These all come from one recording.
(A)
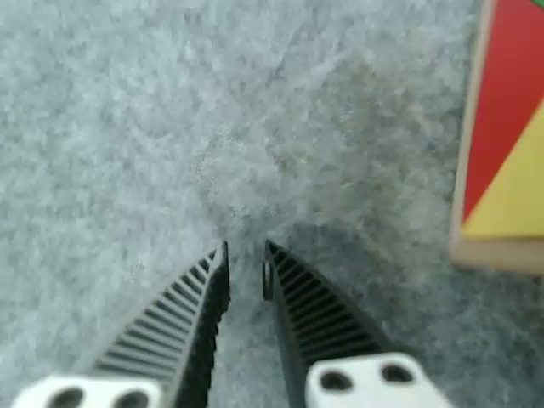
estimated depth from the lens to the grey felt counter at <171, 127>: 0.169 metres
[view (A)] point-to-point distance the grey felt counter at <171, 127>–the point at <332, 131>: 0.071 metres
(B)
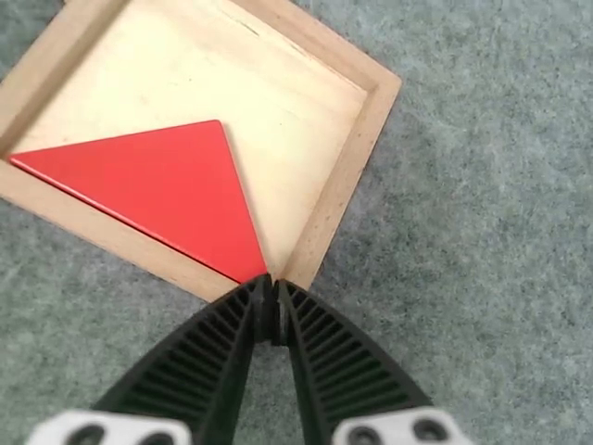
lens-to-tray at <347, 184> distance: 0.171 metres
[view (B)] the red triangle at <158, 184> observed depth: 0.145 metres
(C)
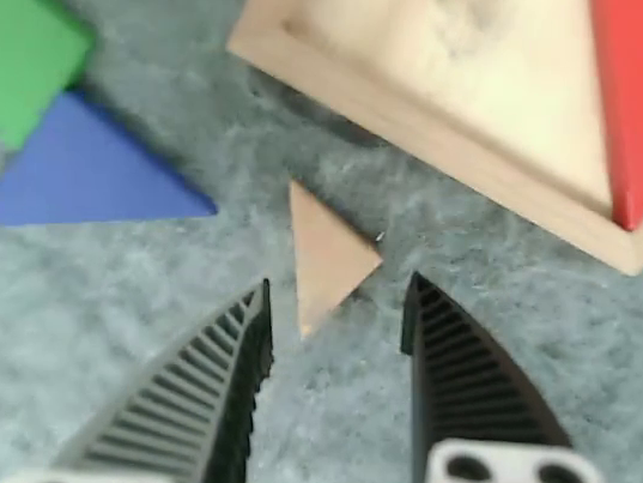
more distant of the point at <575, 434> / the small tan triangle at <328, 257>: the point at <575, 434>
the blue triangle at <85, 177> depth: 0.144 metres
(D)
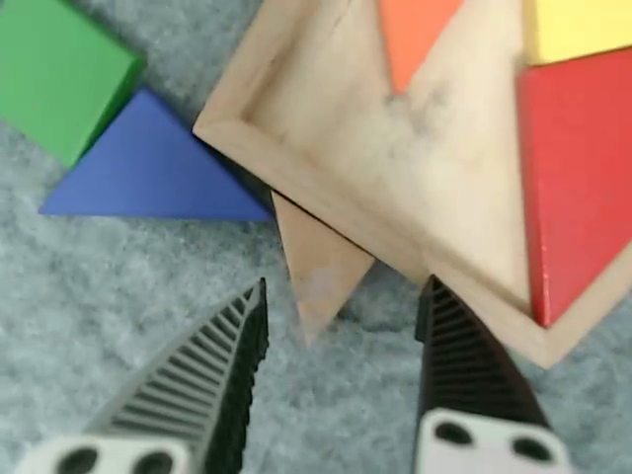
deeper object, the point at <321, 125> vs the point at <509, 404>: the point at <321, 125>
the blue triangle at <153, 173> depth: 0.123 metres
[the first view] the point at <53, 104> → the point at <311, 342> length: 0.158 metres
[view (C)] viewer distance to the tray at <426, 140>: 0.136 metres
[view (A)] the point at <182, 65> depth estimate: 0.177 metres
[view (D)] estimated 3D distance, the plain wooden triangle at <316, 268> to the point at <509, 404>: 0.062 metres
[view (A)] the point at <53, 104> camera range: 0.175 metres
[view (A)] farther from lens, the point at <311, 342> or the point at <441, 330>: the point at <441, 330>
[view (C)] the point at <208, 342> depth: 0.103 metres
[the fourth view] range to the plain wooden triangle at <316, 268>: 0.128 metres
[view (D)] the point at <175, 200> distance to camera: 0.125 metres
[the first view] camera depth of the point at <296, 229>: 0.156 metres
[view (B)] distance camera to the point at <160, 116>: 0.157 metres
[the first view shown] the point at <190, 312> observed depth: 0.095 metres
